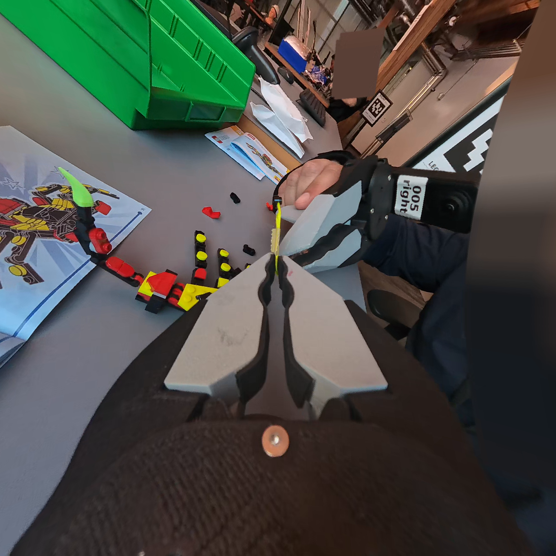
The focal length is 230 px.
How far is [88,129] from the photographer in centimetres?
21.9

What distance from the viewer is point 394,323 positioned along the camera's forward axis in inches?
20.03

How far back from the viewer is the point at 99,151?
21.2 centimetres

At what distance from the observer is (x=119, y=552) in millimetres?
37

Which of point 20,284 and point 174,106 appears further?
point 174,106

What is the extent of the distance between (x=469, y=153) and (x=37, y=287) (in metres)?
0.827

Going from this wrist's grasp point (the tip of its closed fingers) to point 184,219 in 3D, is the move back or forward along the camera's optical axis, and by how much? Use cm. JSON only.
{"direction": "forward", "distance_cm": 7.4}

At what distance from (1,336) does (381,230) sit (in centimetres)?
28.3

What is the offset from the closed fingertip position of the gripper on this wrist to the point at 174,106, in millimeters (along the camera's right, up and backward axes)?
(-113, 173, -104)

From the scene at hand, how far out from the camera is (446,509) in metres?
0.041

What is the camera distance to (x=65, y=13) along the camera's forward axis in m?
0.209

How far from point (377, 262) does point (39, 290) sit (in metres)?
0.491

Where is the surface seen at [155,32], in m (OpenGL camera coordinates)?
(-0.190, 0.379, -0.361)

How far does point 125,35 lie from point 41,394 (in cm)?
27.9

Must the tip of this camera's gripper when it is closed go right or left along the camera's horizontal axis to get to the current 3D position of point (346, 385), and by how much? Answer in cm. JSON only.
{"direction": "right", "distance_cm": 1.9}

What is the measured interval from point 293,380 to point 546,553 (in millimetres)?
336

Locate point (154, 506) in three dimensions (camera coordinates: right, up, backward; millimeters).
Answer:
(-22, -40, -41)

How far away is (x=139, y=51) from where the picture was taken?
20.3 cm

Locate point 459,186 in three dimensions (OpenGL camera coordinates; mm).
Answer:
(144, 73, -186)

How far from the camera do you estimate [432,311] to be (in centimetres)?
39.9

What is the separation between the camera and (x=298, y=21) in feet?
7.057

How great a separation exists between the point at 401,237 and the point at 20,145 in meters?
0.508

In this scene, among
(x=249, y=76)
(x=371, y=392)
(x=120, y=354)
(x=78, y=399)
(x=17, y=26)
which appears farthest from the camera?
(x=249, y=76)

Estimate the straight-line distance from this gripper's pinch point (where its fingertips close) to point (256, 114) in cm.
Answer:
42.1

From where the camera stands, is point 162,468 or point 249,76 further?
point 249,76

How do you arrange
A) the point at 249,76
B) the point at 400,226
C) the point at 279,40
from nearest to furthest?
the point at 249,76 → the point at 400,226 → the point at 279,40

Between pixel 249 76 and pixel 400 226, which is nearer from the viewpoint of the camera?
pixel 249 76
